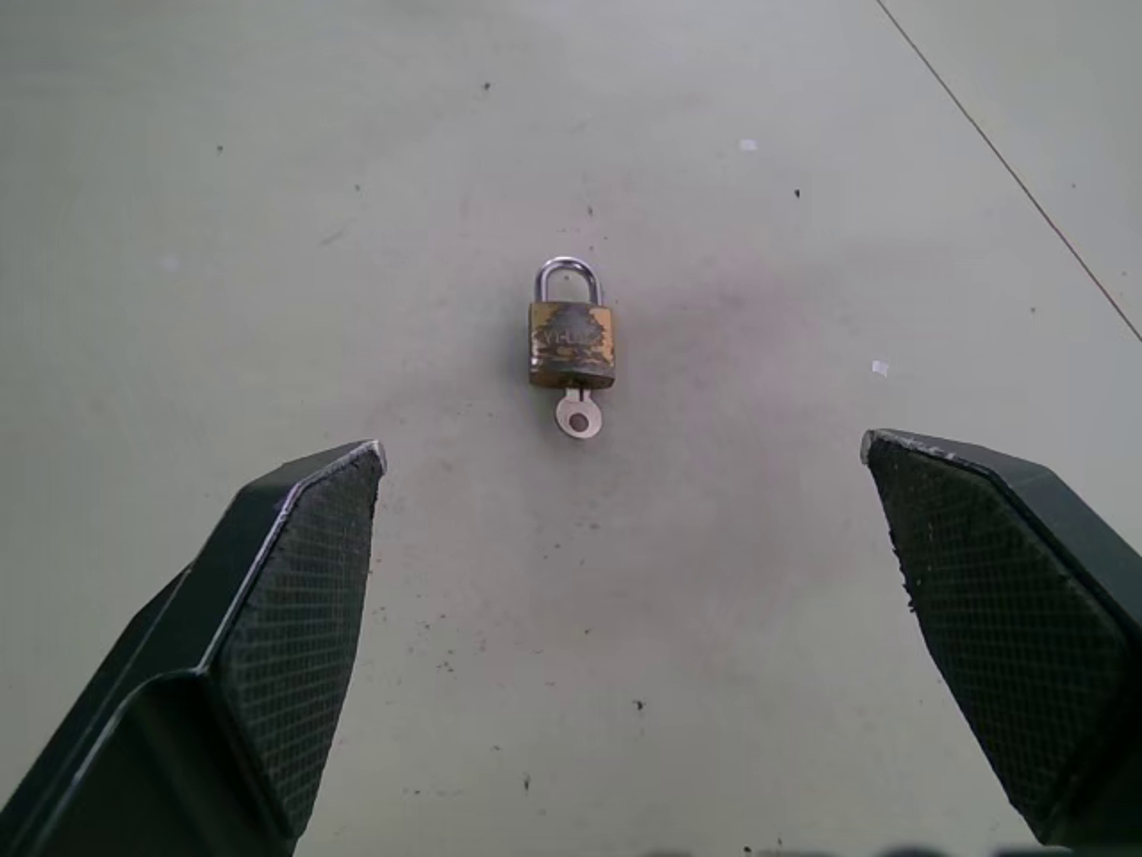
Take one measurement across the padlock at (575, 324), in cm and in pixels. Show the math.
Real span ~ 2.4 cm
Edges: (530, 324), (612, 324)
Span in pixels = 612 - 530 = 82 px
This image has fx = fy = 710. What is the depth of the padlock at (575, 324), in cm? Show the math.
Depth = focal length * real span / span in pixels = 710 * 2.4 / 82 = 20.8 cm
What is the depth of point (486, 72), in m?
0.259
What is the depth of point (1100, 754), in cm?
6.1
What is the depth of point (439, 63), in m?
0.259
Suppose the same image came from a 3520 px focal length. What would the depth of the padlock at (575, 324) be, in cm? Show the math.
Depth = focal length * real span / span in pixels = 3520 * 2.4 / 82 = 103.0 cm
